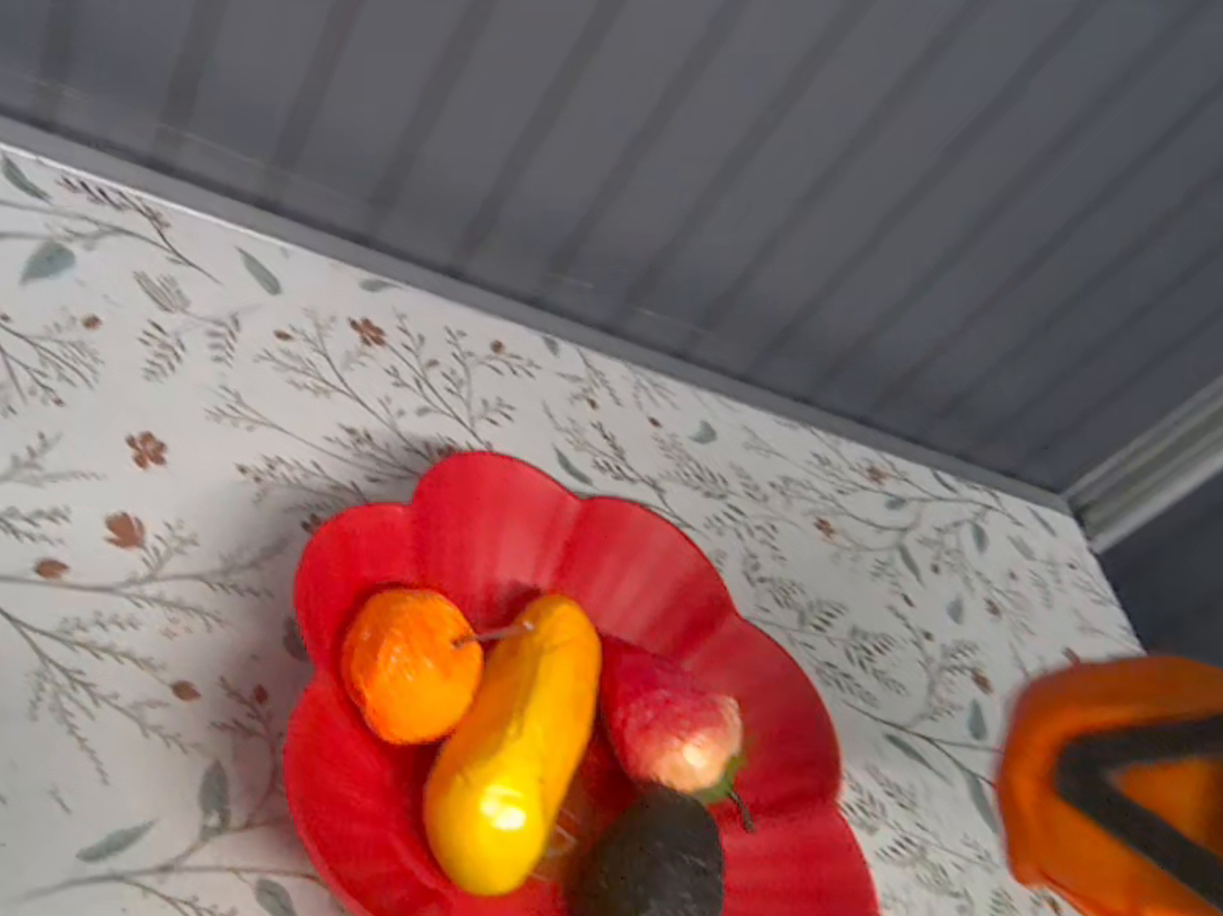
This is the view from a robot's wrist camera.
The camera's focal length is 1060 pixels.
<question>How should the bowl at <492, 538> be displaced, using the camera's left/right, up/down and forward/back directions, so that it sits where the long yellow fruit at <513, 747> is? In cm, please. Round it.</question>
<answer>1 centimetre to the right; 7 centimetres down; 8 centimetres back</answer>
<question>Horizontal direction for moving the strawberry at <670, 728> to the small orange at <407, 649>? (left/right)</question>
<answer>left</answer>
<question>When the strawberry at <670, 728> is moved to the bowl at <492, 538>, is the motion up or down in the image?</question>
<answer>up</answer>
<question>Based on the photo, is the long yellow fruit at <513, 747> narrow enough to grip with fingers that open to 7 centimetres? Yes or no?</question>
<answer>yes</answer>
